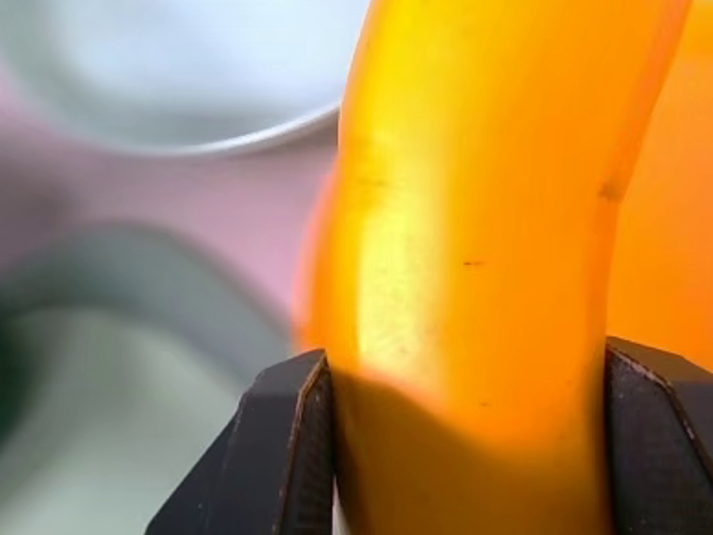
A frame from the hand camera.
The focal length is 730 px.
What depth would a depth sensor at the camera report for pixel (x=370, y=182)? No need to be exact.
Maybe 9 cm.
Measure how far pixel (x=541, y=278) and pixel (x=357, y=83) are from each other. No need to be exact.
My estimate is 4 cm.
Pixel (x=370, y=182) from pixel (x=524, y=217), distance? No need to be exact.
roughly 2 cm
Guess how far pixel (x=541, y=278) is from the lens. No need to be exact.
9 cm.
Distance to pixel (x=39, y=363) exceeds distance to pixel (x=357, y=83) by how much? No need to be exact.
Approximately 12 cm.
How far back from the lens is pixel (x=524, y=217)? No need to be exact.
Around 9 cm.
